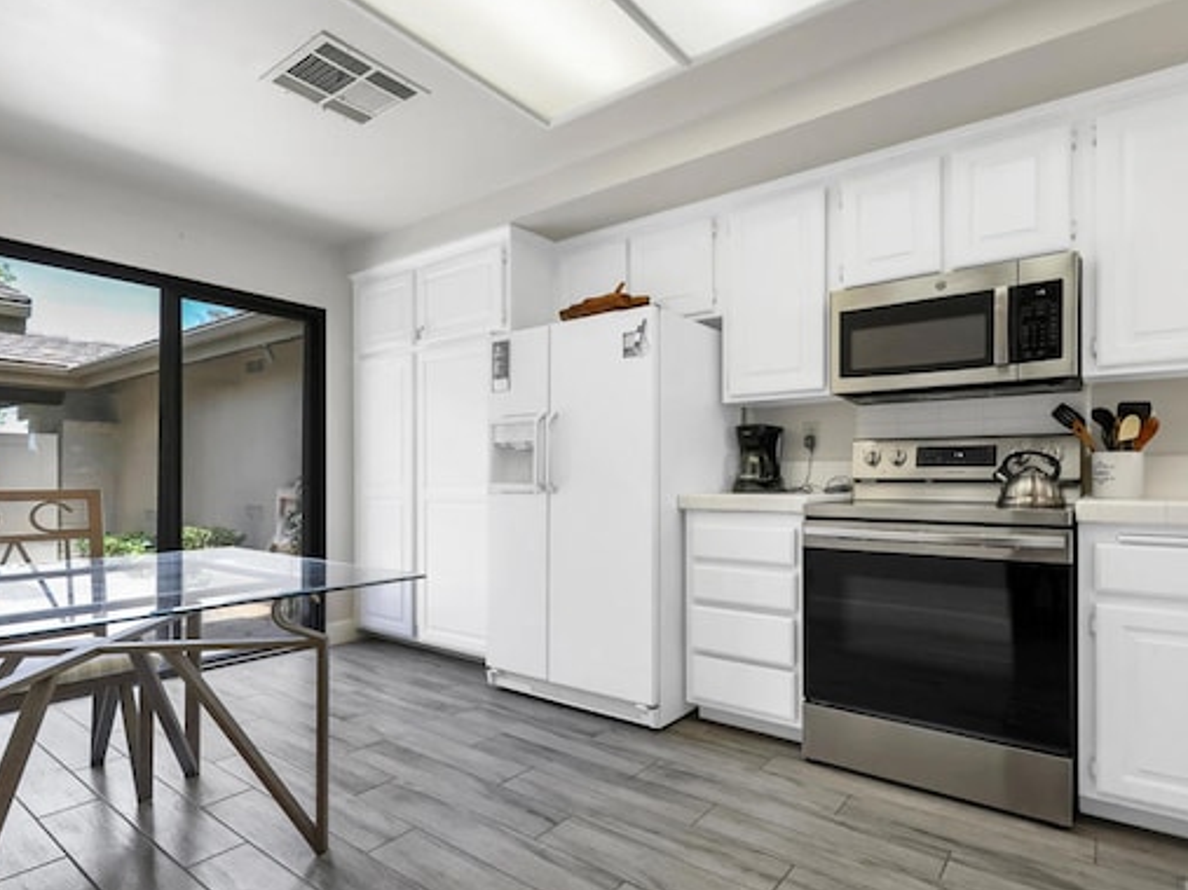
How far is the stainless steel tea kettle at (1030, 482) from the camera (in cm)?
227.2
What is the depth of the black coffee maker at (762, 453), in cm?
306.6
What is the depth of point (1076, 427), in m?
2.330
